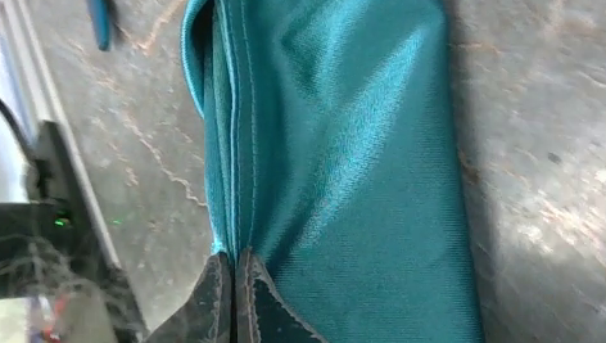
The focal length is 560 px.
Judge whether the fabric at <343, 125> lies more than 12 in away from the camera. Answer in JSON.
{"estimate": false}
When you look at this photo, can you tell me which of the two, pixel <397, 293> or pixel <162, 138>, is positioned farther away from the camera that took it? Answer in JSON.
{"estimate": "pixel <162, 138>"}
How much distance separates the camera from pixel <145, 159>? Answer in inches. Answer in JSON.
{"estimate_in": 11.9}
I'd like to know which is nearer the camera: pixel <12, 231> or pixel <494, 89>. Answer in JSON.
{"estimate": "pixel <494, 89>"}
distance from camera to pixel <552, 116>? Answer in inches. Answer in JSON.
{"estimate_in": 5.9}
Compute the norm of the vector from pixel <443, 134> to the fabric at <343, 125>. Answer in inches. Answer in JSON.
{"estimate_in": 1.1}
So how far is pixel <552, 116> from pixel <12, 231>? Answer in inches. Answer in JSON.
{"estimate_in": 11.7}
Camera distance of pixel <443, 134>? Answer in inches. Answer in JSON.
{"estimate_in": 6.4}
